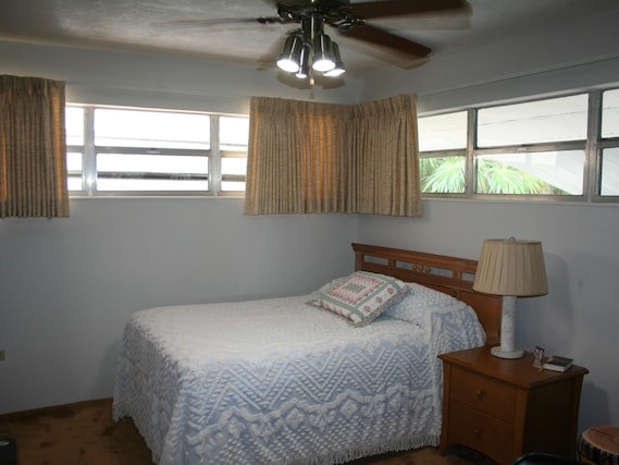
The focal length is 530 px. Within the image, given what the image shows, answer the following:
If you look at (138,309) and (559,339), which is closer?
(559,339)

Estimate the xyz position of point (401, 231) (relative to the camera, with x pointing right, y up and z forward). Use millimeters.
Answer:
(738, 9, 4249)

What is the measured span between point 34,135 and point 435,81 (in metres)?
2.78

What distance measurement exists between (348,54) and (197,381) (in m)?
2.46

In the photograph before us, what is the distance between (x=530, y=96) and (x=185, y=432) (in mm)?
2721

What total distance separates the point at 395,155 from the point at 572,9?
1605 millimetres

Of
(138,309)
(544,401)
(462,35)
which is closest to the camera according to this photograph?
(544,401)

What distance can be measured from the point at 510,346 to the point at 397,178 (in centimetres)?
162

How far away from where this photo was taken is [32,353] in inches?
145

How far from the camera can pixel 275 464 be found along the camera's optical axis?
2.65 meters

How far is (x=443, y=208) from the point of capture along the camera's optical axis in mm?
3856

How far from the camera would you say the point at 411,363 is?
308 cm

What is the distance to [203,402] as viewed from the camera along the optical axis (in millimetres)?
2474

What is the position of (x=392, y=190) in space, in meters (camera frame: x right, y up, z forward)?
(0.65, 0.33, 4.18)

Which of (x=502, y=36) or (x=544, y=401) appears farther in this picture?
(x=502, y=36)

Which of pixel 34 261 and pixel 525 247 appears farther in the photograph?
pixel 34 261

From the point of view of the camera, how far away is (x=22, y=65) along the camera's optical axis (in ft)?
11.6

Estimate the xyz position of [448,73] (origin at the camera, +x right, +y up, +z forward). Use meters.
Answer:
(0.99, 1.12, 3.77)

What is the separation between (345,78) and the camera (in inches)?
181

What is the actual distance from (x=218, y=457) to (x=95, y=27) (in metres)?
2.51

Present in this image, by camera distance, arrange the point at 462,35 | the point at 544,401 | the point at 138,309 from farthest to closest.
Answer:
1. the point at 138,309
2. the point at 462,35
3. the point at 544,401

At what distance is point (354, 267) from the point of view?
15.7 feet

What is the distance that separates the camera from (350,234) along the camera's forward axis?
480 cm
